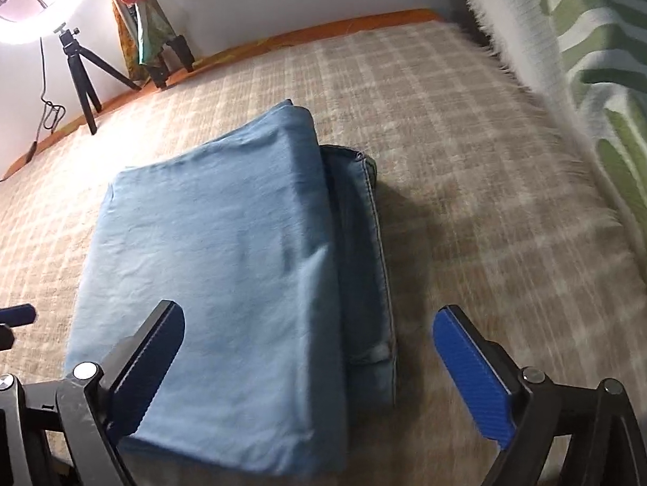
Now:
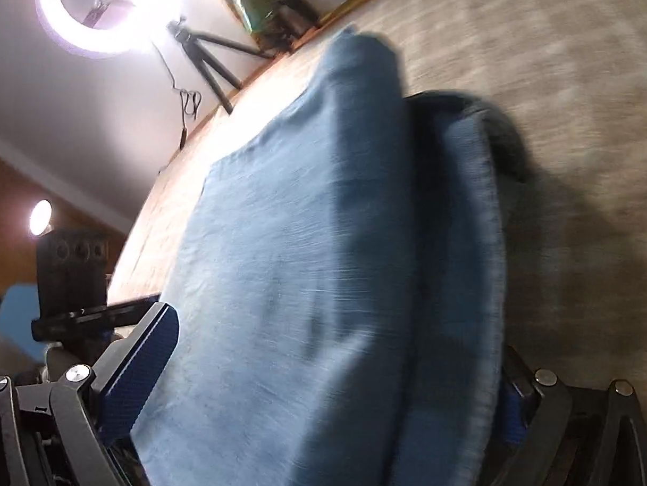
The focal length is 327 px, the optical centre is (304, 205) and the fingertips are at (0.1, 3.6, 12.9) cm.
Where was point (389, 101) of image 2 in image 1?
[316, 146]
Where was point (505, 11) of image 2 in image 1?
[358, 96]
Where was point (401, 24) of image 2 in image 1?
[277, 88]
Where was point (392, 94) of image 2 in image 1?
[316, 143]
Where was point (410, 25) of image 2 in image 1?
[285, 90]
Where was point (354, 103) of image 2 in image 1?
[303, 144]
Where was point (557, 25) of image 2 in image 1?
[392, 111]
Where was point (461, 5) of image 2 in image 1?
[327, 84]
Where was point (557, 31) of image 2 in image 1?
[391, 115]
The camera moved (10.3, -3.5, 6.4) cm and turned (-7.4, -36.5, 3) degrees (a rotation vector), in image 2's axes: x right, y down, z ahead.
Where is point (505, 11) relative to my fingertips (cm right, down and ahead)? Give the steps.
In image 1: (358, 96)
Lens distortion: too large to triangulate
Depth by eye ≈ 16.3 cm
Right of the camera ≈ 13.8 cm
Down from the camera ≈ -13.3 cm
From the fingertips = (right, down, depth) − fingertips = (13.8, -13.3, 16.3) − (0.1, 3.6, 12.9) = (13.7, -16.9, 3.4) cm
Between the fingers? no
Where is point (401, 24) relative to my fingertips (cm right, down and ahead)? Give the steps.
In image 1: (277, 88)
Lens distortion: too large to triangulate
Depth by eye ≈ 25.2 cm
Right of the camera ≈ 8.7 cm
Down from the camera ≈ -16.2 cm
From the fingertips = (right, down, depth) − fingertips = (8.7, -16.2, 25.2) − (0.1, 3.6, 12.9) = (8.6, -19.8, 12.3) cm
Between the fingers? no
